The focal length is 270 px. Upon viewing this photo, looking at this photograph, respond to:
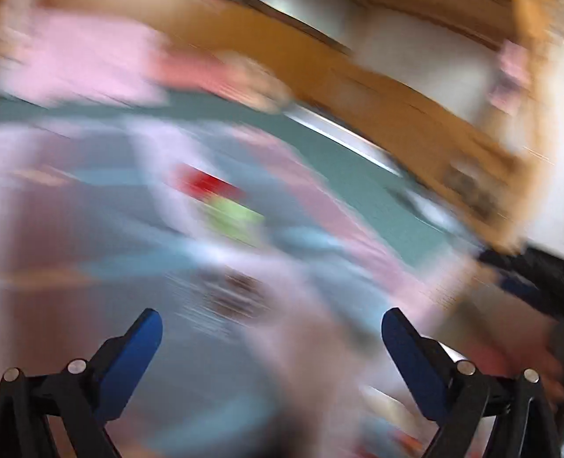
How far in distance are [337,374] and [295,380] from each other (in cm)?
6.1

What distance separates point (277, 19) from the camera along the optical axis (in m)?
1.220

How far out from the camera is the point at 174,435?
6.58 inches

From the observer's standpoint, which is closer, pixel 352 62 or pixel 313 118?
pixel 313 118

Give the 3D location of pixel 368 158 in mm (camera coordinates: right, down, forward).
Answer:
(429, -351, 1256)

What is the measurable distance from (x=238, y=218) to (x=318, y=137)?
84.3 cm

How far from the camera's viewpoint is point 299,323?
32.9cm

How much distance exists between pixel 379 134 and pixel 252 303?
1513 mm

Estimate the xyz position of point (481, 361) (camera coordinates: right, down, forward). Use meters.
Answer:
(1.028, 0.665, 0.970)

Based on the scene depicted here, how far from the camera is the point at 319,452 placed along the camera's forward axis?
0.202m

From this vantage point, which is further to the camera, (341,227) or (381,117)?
(381,117)

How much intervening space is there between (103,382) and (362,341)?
353mm

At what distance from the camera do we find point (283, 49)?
1.379 metres

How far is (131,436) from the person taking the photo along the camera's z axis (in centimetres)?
14.8

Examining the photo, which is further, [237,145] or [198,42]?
[198,42]

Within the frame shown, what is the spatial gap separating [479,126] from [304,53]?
114.7cm

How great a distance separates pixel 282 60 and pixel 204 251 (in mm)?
1527

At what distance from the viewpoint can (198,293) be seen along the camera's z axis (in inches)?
11.71

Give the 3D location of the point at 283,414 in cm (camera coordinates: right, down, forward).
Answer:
(0.3, 18.8, 22.8)

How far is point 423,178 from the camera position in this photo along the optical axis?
1330 mm

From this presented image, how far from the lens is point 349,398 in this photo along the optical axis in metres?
0.268

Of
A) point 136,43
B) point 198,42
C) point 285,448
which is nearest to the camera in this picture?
point 285,448

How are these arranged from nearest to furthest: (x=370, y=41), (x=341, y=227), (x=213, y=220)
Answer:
(x=213, y=220) < (x=341, y=227) < (x=370, y=41)
